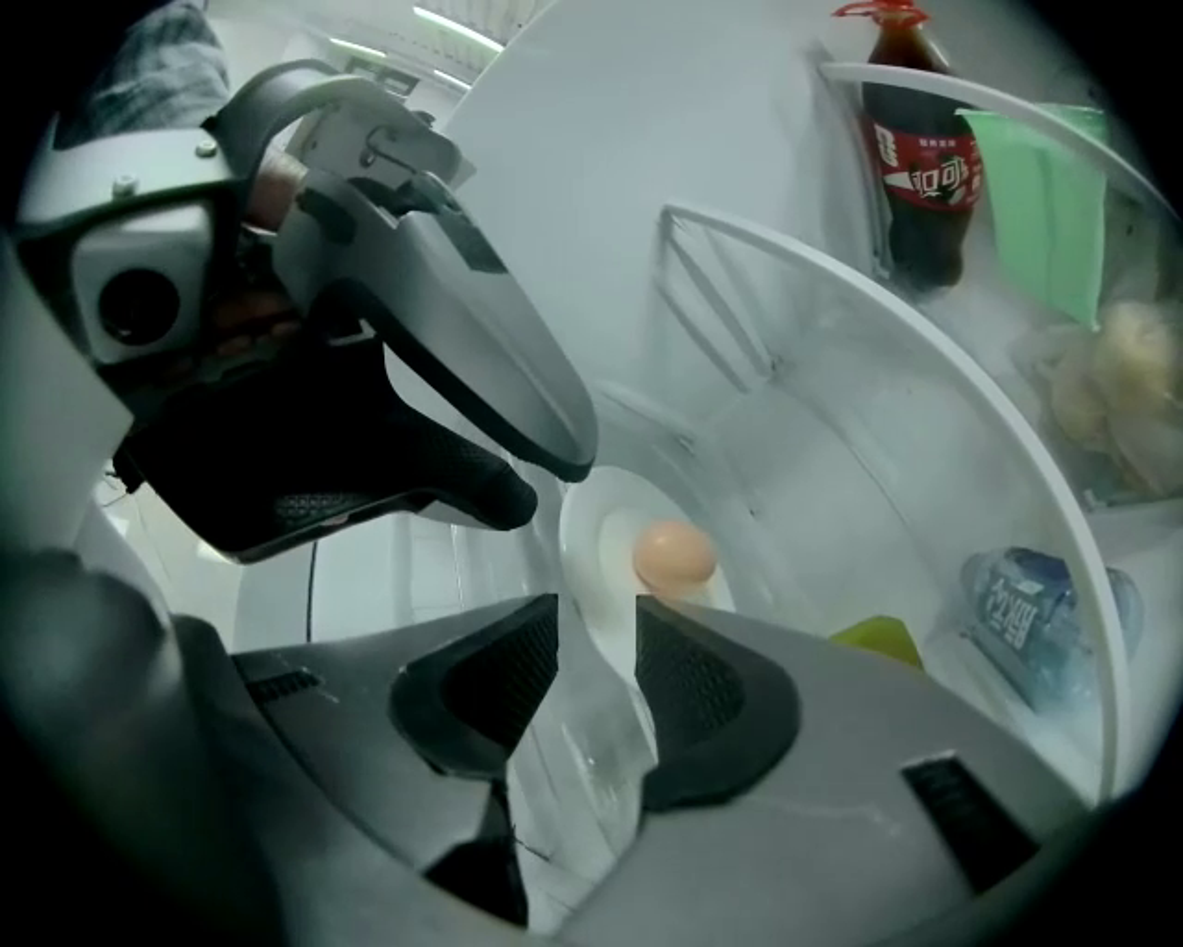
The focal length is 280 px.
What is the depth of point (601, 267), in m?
0.179
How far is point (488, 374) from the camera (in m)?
0.070
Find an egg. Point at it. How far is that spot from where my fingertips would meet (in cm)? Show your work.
Where the fingertips would meet: pixel (574, 601), depth ≈ 10.7 cm
Egg: pixel (673, 553), depth ≈ 13.8 cm
Forward = object depth − fingertip depth = 13.8 − 10.7 = 3.1 cm
Right of the fingertips ≈ 4.9 cm
Down from the fingertips ≈ -1.0 cm
Distance = √(forward² + right² + down²) = √(3.1² + 4.9² + (-1.0)²) = 5.9 cm
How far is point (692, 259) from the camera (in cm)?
18.5
